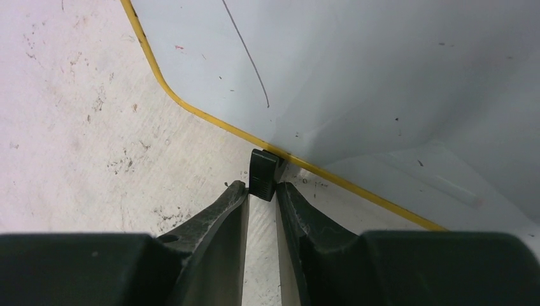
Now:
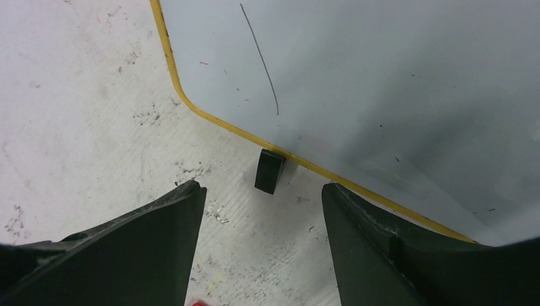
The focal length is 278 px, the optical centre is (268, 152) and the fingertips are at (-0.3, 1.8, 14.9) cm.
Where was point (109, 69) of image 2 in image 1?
[79, 119]
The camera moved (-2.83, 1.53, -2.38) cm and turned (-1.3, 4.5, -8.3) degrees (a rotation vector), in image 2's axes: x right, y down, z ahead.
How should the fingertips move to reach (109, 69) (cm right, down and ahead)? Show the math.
Same point in image 1: (79, 119)
Lens distortion: small
Without the rotation = (79, 119) rotated by (1.3, -4.5, 8.3) degrees = (52, 80)
Disparity in x = 52 - 109 = -57 px
Pixels from centre = 52 - 268 = -216 px
Depth = (focal length * move right - pixels from centre * move ahead) / disparity = (278 * (-2.83) - (-216) * (-2.38)) / (-57) = (-786.74 - 514.08) / (-57) = -1300.82 / (-57) = 22.8 cm
Right of the camera ≈ -13.2 cm
Down from the camera ≈ -6.9 cm
Offset = (right, down, depth) - fingertips = (-13.2, -6.9, 22.8) - (-0.3, 1.8, 14.9) = (-12.9, -8.7, 7.9) cm
Between the fingers? no
